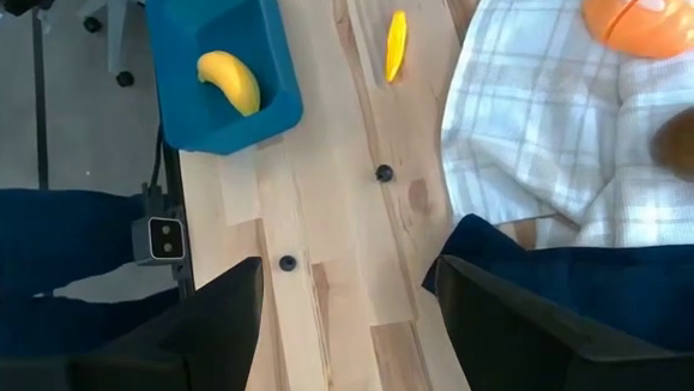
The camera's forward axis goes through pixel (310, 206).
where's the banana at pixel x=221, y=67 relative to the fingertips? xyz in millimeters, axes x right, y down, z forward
(-109, -157, 281)
